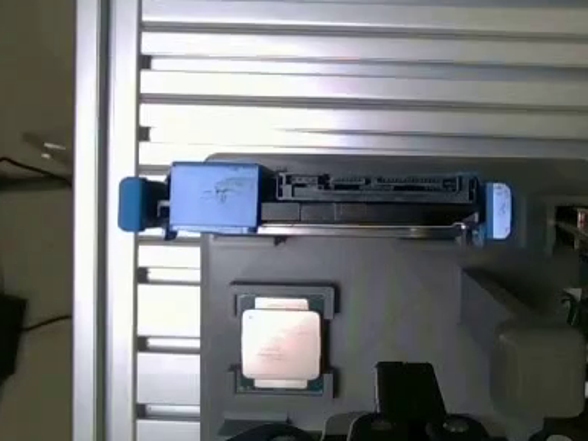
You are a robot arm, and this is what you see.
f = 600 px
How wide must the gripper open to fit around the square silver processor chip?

4.1 cm

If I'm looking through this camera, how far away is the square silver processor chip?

31.9 cm

